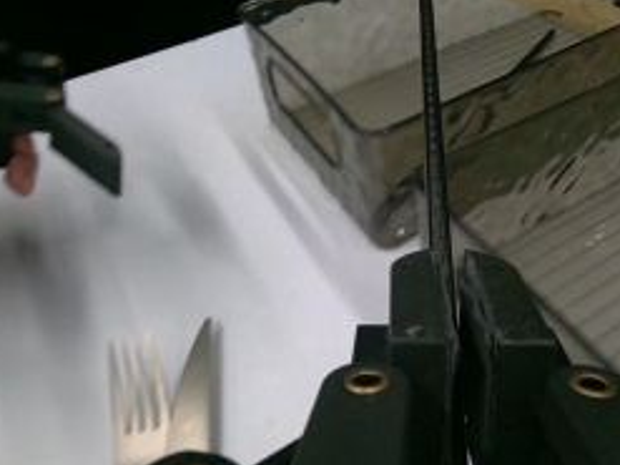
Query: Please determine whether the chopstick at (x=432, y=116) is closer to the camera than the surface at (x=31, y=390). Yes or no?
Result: Yes
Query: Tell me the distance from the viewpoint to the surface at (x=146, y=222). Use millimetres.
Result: Approx. 336 mm
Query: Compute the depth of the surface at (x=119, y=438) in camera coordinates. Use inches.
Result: Approx. 9.5 in
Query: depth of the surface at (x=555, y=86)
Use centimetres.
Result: Approx. 26.2 cm
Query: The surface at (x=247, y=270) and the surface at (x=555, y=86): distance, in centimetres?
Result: Approx. 18.5 cm
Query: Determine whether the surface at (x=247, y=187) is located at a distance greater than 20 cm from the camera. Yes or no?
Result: Yes
